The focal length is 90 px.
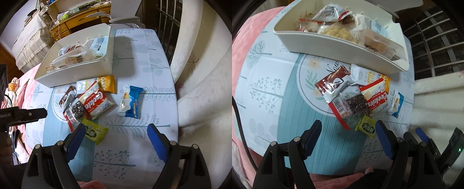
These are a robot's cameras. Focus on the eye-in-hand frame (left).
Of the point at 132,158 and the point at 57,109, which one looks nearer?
the point at 132,158

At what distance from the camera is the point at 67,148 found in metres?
0.063

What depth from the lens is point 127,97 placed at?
208mm

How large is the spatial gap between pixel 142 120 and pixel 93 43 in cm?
32.3

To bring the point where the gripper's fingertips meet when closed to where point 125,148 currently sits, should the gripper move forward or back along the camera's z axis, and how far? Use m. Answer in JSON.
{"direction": "forward", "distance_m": 0.057}

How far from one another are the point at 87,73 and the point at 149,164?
28.1 centimetres

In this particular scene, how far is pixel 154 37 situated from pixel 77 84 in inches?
14.71

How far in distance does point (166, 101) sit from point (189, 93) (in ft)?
0.229

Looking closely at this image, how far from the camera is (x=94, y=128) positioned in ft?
0.652

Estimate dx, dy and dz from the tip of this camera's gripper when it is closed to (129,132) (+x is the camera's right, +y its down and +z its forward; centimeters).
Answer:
(3.0, 3.9, 7.0)

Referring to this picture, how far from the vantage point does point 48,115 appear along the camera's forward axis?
260 mm

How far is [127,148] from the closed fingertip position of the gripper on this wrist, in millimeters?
99

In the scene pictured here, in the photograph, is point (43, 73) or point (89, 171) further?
point (43, 73)

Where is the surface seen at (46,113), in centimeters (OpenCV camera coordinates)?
(-13.2, 2.4, 12.6)

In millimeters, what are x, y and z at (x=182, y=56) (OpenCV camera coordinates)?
(159, -104, 151)

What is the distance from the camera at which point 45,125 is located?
0.248 m

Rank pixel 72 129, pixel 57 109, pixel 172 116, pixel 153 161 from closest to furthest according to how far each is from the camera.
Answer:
pixel 153 161
pixel 172 116
pixel 72 129
pixel 57 109

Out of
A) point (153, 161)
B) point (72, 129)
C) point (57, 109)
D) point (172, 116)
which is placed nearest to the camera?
point (153, 161)

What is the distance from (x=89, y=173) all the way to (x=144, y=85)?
28.8 centimetres

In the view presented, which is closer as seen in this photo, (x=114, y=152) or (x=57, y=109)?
(x=114, y=152)

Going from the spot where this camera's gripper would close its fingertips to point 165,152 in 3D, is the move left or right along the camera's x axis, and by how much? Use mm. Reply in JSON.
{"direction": "right", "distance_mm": 42}

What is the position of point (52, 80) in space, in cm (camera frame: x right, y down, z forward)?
(-22.2, -6.9, 24.5)

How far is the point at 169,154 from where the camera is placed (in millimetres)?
56

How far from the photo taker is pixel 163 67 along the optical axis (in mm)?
241

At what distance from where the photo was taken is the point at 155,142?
0.082 meters

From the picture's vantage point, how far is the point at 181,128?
183 mm
